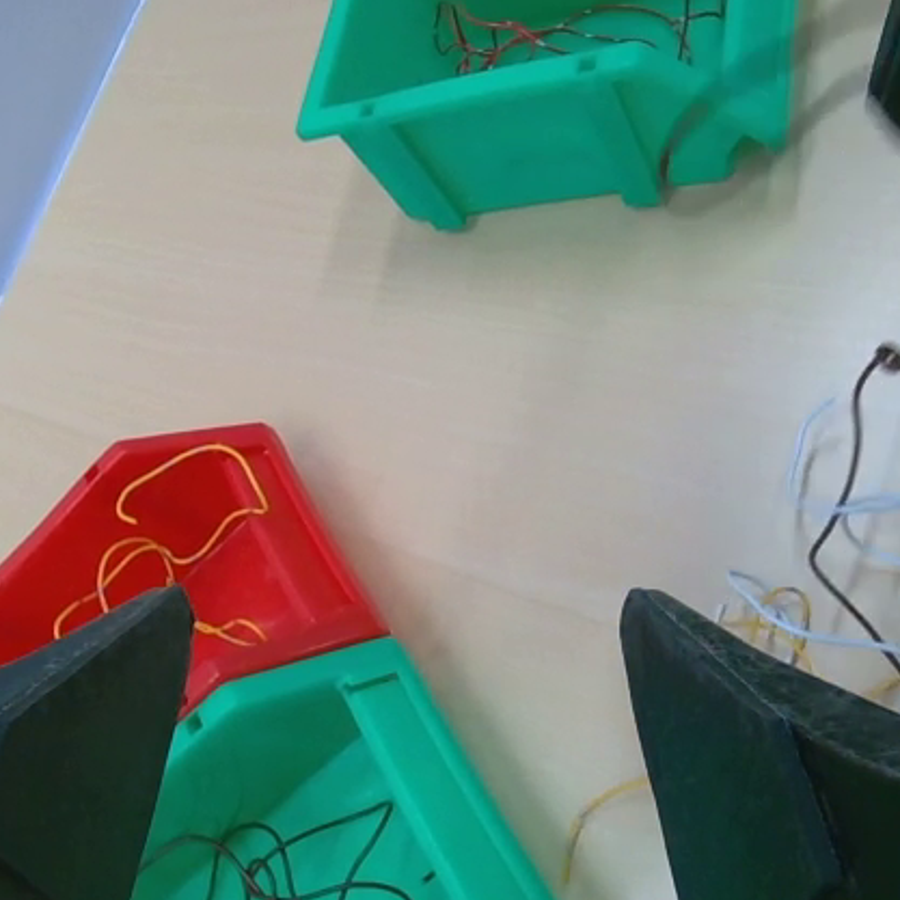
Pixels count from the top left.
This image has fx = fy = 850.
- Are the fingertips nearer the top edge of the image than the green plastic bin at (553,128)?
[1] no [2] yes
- [1]
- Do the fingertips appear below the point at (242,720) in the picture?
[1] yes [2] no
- [2]
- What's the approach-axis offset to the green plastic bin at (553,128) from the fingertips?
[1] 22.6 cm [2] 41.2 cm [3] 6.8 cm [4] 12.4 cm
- [1]
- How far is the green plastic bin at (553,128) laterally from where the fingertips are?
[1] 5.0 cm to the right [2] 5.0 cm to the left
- [1]
